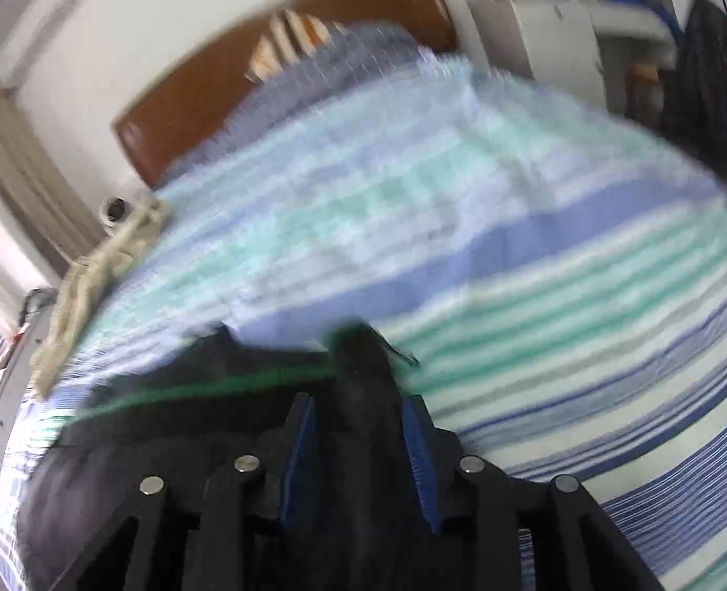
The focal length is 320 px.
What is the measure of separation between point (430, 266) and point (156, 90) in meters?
1.80

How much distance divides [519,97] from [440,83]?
266 millimetres

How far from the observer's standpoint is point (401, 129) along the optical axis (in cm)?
49.3

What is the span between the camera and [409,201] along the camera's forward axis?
1.032 feet

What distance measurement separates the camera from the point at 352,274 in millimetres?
271

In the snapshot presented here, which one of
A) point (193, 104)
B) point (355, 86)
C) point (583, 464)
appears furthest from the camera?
point (193, 104)

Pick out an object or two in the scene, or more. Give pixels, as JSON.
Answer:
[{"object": "chair", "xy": [703, 83]}, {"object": "white dresser", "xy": [545, 31]}, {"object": "jacket", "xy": [361, 373]}]

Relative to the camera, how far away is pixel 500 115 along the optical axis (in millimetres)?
361

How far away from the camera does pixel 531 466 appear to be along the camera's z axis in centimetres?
12.0

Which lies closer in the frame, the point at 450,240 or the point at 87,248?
the point at 450,240

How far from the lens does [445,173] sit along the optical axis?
320 mm

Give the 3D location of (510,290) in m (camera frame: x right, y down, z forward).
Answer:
(0.095, -0.004, 0.194)

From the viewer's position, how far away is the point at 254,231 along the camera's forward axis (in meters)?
0.43

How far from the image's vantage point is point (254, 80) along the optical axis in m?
1.20

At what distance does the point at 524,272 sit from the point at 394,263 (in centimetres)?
10.4

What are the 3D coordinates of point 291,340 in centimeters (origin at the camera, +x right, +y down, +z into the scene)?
(-5.6, 3.5, 24.4)

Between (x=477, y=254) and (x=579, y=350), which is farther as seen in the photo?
(x=477, y=254)

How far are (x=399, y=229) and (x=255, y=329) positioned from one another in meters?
0.16
